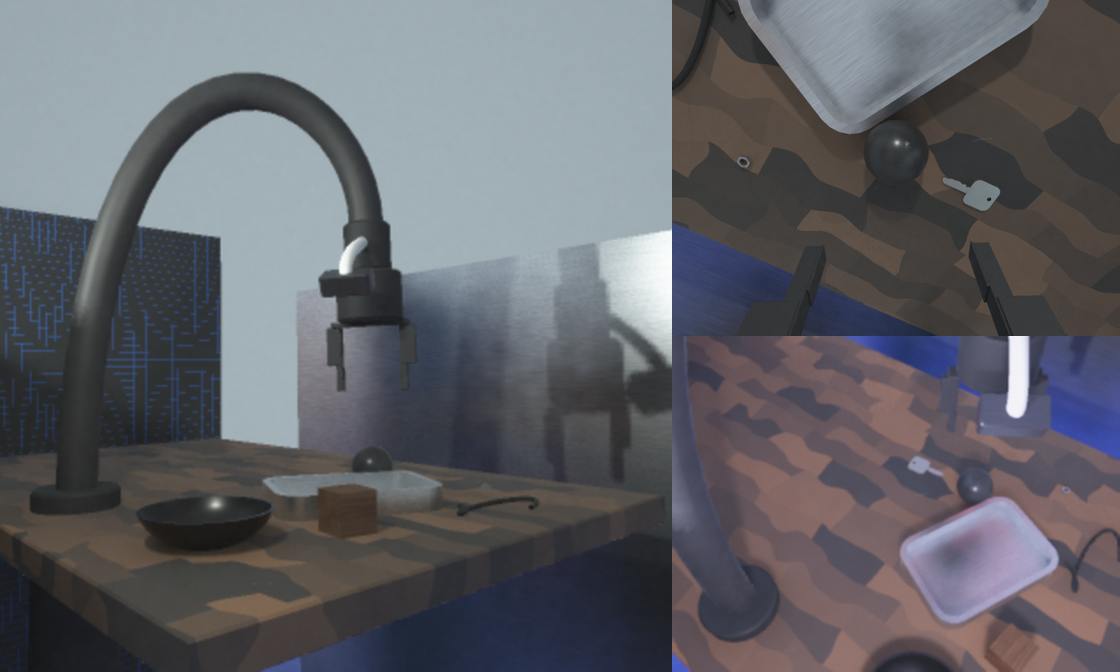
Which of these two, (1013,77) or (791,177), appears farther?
(791,177)

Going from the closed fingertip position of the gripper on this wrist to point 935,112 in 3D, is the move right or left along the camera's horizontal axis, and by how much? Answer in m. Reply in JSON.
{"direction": "right", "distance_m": 0.031}

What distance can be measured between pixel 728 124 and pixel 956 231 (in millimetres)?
226

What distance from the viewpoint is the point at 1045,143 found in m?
0.235

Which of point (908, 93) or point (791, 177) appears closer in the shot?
point (908, 93)

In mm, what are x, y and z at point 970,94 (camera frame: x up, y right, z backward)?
(57, 59, -219)

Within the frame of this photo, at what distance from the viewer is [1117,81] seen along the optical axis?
213mm

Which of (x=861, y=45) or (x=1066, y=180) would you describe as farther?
(x=1066, y=180)

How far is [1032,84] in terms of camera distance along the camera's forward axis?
0.215 m

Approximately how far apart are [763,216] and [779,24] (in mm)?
171

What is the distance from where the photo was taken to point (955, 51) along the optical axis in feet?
0.665

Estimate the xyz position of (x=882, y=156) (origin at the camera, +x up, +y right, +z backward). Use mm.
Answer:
(8, -9, -191)

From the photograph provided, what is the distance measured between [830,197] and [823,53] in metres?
0.124

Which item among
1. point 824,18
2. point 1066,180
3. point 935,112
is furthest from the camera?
point 1066,180

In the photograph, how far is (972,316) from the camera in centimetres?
32.8

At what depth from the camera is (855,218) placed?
27.1 cm

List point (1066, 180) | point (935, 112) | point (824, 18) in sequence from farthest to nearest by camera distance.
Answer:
point (1066, 180), point (935, 112), point (824, 18)

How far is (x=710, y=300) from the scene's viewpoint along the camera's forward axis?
45.7 centimetres

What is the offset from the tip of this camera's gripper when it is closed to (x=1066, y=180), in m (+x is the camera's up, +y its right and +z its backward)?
(0.029, 0.151, -0.112)

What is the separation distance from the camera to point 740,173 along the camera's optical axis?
25.1 centimetres

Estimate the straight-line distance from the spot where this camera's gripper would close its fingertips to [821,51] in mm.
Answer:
152

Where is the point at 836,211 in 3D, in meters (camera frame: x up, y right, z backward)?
(-0.041, -0.057, -0.267)

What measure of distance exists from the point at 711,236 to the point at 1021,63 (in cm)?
32.4

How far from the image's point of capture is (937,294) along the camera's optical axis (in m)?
0.314

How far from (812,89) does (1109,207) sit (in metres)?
0.282

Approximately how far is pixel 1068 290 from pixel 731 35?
1.310 feet
